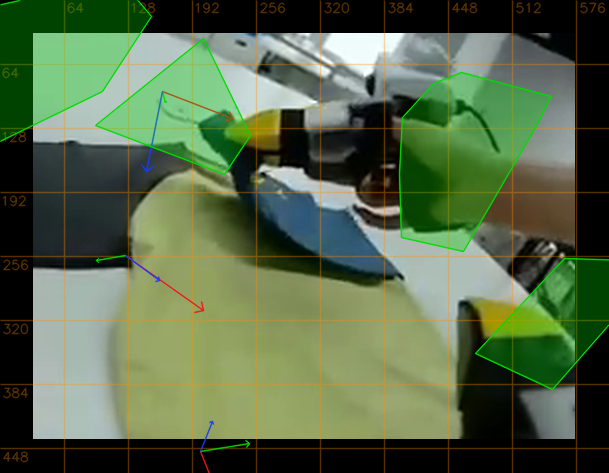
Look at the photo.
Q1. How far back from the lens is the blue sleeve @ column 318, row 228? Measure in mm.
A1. 487mm

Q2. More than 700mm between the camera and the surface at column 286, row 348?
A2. no

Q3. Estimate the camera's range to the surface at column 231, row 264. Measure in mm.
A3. 327mm

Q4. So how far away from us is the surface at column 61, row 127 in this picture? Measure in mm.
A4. 341mm

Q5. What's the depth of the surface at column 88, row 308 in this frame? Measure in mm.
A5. 217mm

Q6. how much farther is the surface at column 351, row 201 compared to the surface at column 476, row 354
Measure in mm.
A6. 572mm

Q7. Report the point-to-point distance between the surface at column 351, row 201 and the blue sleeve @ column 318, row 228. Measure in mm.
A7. 197mm

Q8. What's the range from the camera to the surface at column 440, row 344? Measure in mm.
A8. 422mm

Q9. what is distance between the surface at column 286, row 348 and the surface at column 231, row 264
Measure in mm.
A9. 82mm

